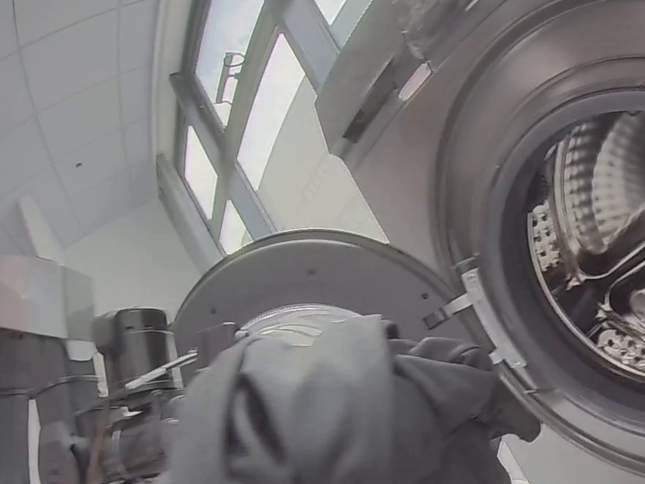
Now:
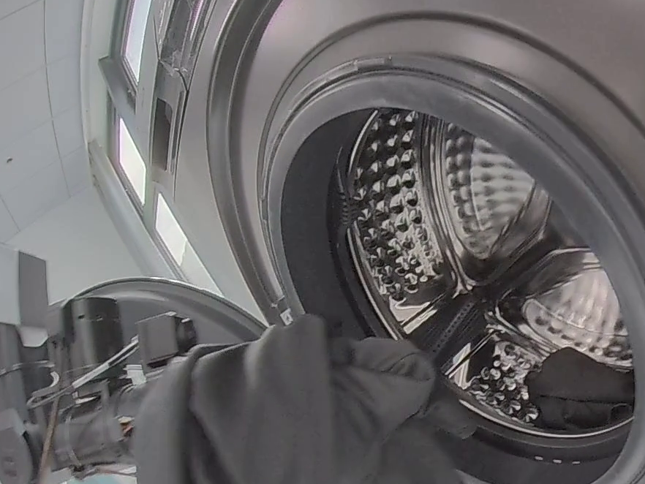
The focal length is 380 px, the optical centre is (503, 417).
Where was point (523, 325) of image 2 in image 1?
[629, 315]
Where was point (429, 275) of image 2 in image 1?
[550, 265]
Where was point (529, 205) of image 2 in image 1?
out of view
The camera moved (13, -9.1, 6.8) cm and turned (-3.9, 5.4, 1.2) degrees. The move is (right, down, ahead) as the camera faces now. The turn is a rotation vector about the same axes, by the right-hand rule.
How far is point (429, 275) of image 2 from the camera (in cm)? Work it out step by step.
Match in image 1: (550, 265)
Lens distortion: too large to triangulate
Depth by eye ≈ 55.0 cm
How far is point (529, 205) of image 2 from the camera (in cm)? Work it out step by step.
Match in image 1: out of view, so can't triangulate
Depth by eye ≈ 42.7 cm
